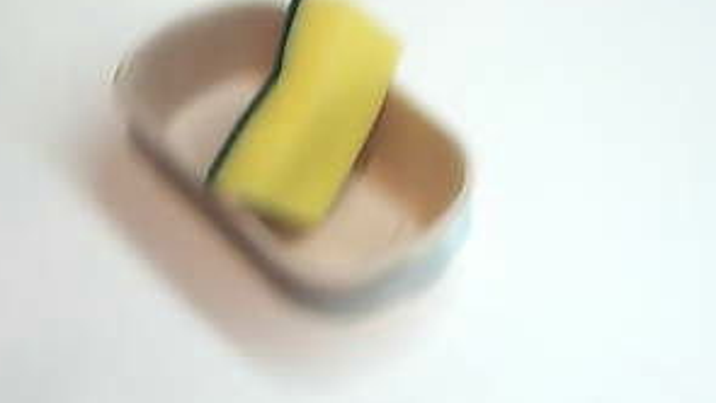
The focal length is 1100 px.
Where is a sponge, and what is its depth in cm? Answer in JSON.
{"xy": [316, 105], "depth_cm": 49.9}
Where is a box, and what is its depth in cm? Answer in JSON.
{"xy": [416, 195], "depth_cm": 55.8}
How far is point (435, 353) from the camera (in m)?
0.51
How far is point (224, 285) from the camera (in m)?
0.53
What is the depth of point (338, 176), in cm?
52.4
